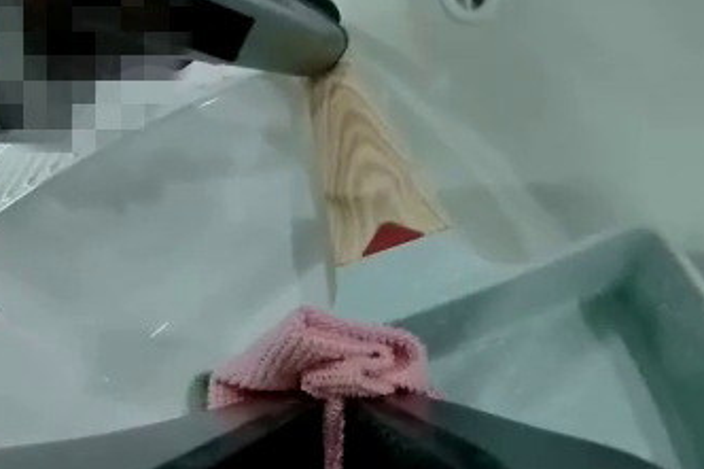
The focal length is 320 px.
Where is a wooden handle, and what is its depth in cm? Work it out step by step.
Pixel: (365, 166)
Endpoints: (318, 189), (398, 141)
Size in pixels = √((398 − 318)² + (189 − 141)²) = 93 px
Physical size ≈ 3.5 cm
Distance from the camera = focal length × physical size / size in pixels = 320 × 3.5 / 93 = 12.0 cm
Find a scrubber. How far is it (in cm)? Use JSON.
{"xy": [317, 366], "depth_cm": 10.4}
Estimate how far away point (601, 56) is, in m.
0.082
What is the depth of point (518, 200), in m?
0.148
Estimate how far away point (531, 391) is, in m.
0.094
